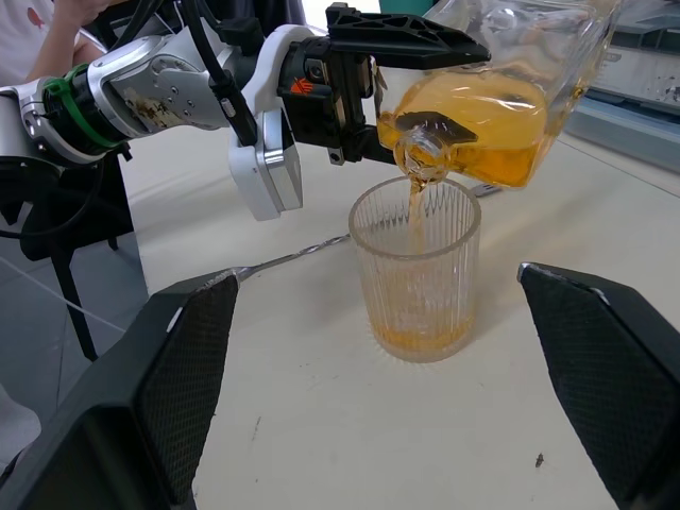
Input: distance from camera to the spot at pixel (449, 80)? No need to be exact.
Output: I'd estimate 19 centimeters.
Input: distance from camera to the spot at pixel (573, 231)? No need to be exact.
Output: I'd estimate 31 centimeters.
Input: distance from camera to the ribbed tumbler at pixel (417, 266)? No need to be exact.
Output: I'd estimate 20 centimeters.
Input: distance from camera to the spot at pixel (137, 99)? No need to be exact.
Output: I'd estimate 28 centimeters.
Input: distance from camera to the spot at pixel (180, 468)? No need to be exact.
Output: I'd estimate 7 centimeters.
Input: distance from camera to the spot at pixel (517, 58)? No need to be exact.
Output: I'd estimate 20 centimeters.
